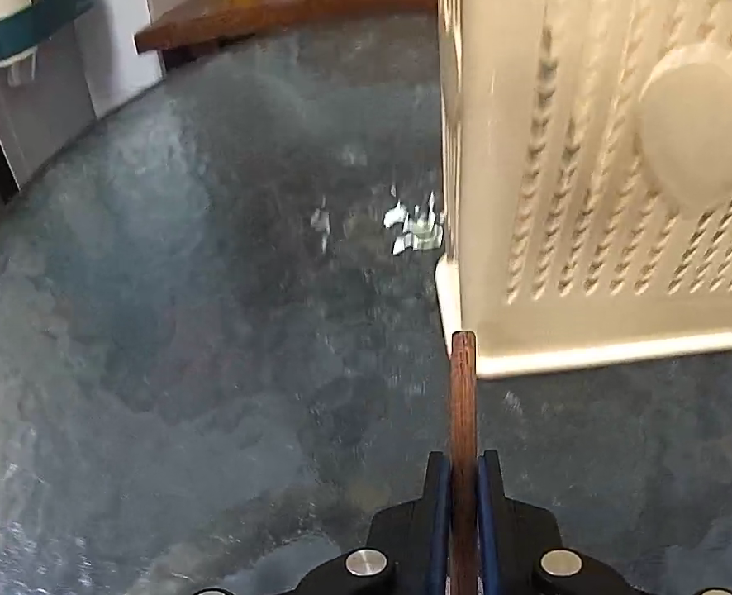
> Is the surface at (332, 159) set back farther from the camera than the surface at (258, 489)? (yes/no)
Yes.
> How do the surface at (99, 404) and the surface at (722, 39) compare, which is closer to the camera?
The surface at (722, 39).
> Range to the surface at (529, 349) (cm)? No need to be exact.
Approx. 17cm.
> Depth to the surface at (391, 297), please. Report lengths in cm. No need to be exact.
Approx. 21cm.
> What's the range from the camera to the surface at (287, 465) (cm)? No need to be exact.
Approx. 16cm.
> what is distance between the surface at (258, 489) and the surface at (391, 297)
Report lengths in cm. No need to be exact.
Approx. 9cm.
